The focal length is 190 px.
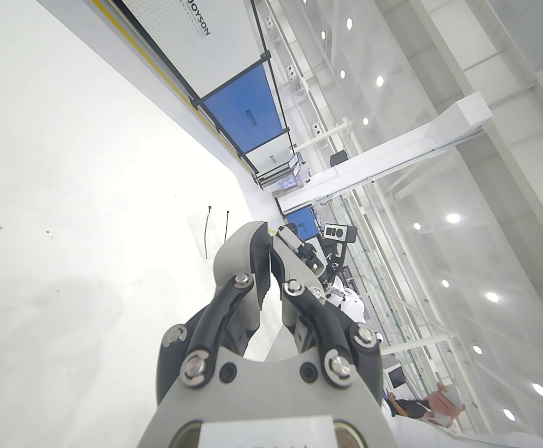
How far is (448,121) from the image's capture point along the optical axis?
8.062 ft

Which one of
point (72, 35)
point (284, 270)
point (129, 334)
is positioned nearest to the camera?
point (284, 270)

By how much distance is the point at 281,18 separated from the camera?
4359 millimetres

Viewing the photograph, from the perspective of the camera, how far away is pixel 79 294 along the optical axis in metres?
0.160

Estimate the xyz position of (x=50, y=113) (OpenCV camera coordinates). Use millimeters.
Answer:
(-209, -110, 185)

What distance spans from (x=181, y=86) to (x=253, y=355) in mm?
2044

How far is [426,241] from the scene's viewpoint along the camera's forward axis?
3.681m

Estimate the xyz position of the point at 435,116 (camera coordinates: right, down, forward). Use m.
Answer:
(2.551, -1.624, 2.802)

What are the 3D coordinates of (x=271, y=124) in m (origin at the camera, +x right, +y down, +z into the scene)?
(0.093, -1.208, 2.241)

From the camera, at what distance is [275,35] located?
4.250 metres

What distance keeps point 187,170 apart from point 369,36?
15.554 feet

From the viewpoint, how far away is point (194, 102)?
1.715 meters

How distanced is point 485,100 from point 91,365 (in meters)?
3.880

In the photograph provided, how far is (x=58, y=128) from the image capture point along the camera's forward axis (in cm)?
18.8

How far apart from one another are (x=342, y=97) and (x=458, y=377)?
245.20 inches

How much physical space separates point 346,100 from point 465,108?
240.5 cm

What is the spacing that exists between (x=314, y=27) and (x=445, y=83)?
3.262m

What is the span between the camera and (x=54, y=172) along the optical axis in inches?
6.78

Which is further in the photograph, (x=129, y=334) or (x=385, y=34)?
(x=385, y=34)

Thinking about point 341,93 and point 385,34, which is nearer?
point 385,34

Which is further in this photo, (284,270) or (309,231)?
(309,231)

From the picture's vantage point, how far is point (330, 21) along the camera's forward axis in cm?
382.5

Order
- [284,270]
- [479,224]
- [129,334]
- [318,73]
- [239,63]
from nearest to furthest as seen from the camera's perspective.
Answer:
1. [284,270]
2. [129,334]
3. [239,63]
4. [479,224]
5. [318,73]
